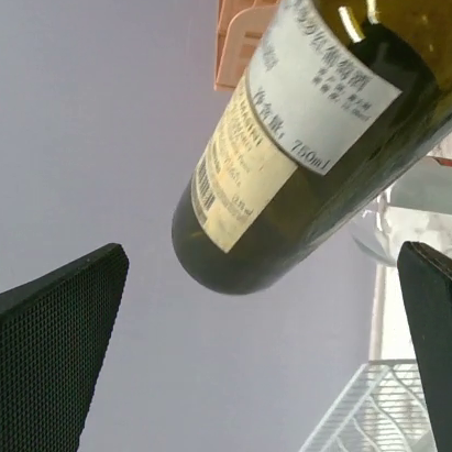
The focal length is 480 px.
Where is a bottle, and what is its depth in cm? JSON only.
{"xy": [398, 34], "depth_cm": 12.5}
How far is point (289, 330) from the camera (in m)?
0.648
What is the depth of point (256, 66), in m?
0.164
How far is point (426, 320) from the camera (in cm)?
12.5
